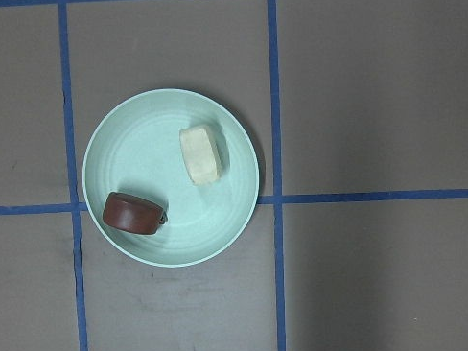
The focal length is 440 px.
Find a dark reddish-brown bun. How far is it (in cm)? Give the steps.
Pixel: (132, 213)
Opposite edges: (104, 205), (162, 224)
Span in the image = √((162 - 104)² + (224 - 205)²) = 61 px
Real span ≈ 6.8 cm
Depth = focal length · real span / span in the image = 440 · 6.8 / 61 = 49.0 cm
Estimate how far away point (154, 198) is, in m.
0.524
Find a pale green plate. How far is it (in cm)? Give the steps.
Pixel: (145, 138)
Opposite edges: (171, 88), (171, 267)
Span in the image = 267 - 88 = 179 px
Real span ≈ 20.2 cm
Depth = focal length · real span / span in the image = 440 · 20.2 / 179 = 49.7 cm
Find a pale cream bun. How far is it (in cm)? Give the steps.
Pixel: (202, 154)
Opposite edges: (193, 127), (208, 183)
Span in the image = √((208 - 193)² + (183 - 127)²) = 58 px
Real span ≈ 6.2 cm
Depth = focal length · real span / span in the image = 440 · 6.2 / 58 = 47.0 cm
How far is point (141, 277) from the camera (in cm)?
53.6
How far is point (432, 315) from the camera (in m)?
0.529
